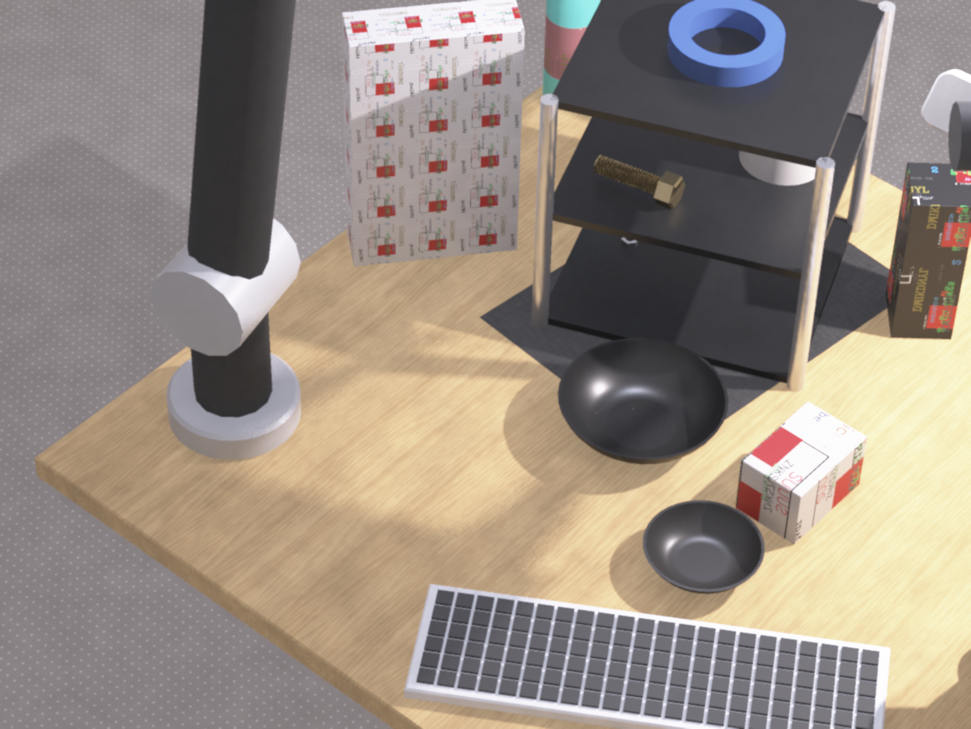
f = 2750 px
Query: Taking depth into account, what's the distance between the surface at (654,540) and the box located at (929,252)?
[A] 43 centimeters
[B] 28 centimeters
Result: A
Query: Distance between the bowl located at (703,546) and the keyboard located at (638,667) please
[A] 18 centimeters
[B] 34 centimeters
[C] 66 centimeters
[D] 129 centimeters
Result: A
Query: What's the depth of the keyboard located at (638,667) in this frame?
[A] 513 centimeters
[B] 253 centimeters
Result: B
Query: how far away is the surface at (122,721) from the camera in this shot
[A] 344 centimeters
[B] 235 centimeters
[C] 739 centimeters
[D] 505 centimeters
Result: A
